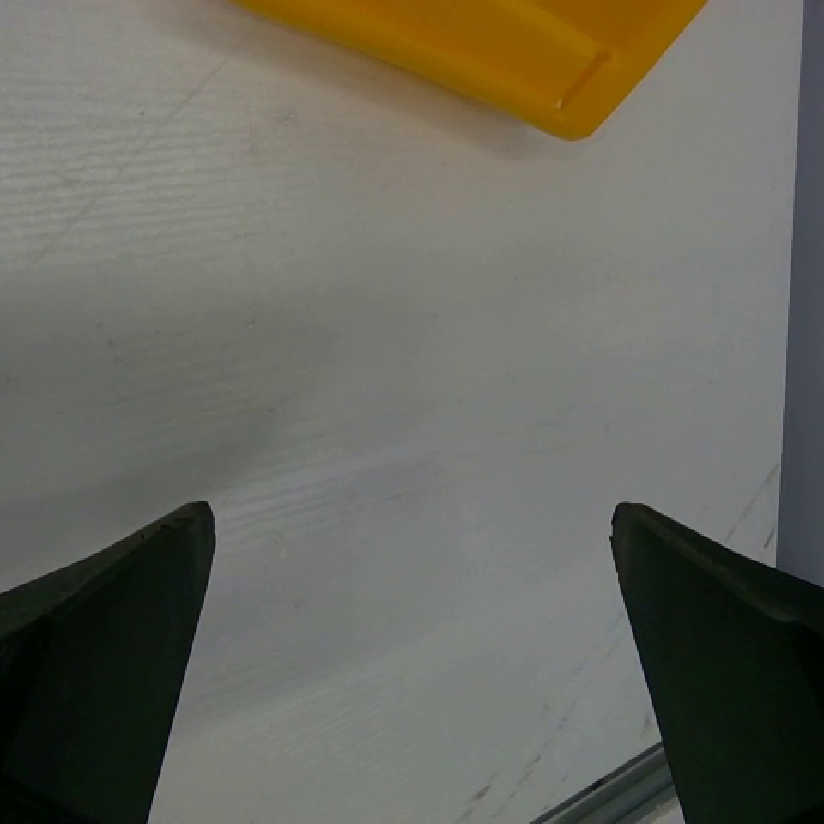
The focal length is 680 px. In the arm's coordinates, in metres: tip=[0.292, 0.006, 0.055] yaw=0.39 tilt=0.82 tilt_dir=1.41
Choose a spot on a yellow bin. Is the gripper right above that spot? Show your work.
Yellow bin: pixel (515, 52)
Going straight down, the gripper lands at: (313, 442)
Offset right in the picture ≈ 0.056 m
Offset up in the picture ≈ 0.112 m
Picture right, in the arm's axes = (cos(yaw), sin(yaw)) = (cos(0.39), sin(0.39)) = (0.925, 0.380)
Picture up, in the arm's axes = (-sin(yaw), cos(yaw)) = (-0.380, 0.925)
Move = offset right · picture right + offset up · picture up = 0.056 · (0.925, 0.380) + 0.112 · (-0.380, 0.925) = (0.009, 0.125) m
Goal = tip + move = (0.292, 0.006) + (0.009, 0.125) = (0.301, 0.131) m
Distance to move = √(0.009² + 0.125²) = 0.125 m
Lined up (within 0.02 m)? 0.125 ≥ 0.02, so no
